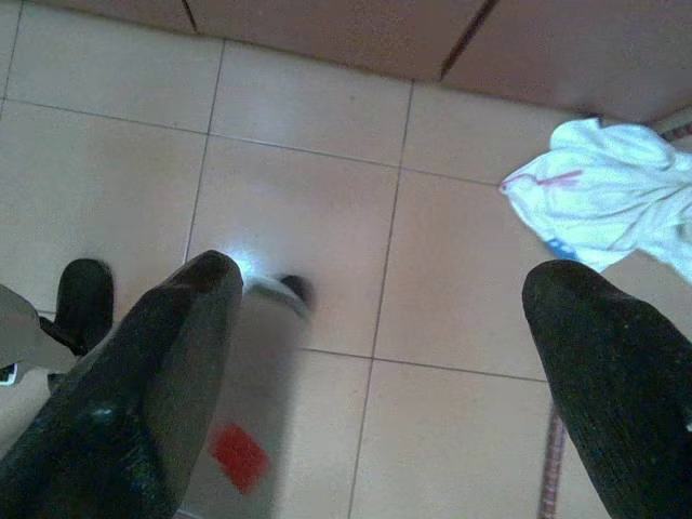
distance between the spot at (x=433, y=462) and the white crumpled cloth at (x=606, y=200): 50 cm
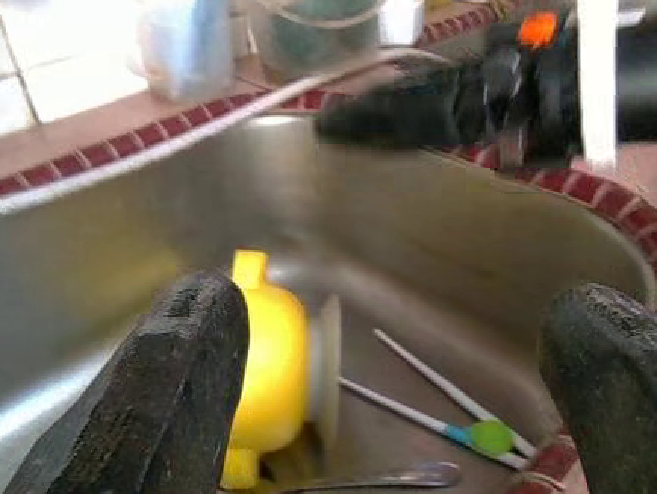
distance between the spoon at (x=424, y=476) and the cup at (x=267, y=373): 12 cm
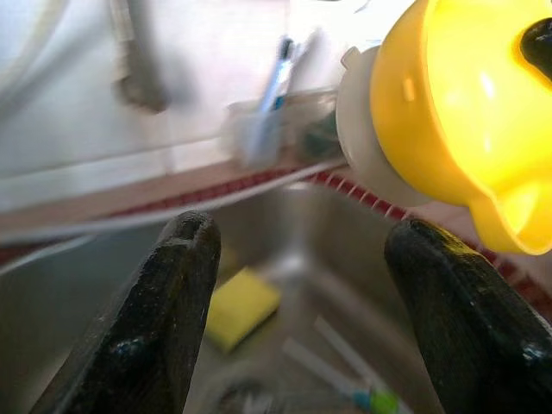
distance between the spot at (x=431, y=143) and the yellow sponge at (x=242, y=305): 34 cm
